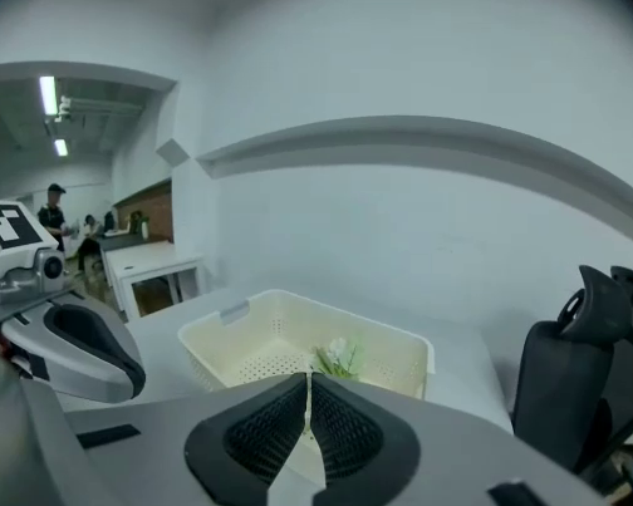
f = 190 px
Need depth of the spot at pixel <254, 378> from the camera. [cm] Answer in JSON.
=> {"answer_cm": 32}
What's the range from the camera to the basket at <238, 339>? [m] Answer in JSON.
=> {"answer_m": 0.35}
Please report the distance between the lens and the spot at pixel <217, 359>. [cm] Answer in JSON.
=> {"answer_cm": 31}
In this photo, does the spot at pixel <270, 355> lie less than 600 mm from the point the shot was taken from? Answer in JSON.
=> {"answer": true}
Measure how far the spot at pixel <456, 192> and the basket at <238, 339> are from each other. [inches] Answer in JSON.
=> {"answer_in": 36}
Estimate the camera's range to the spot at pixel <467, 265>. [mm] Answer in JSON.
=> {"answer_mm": 683}
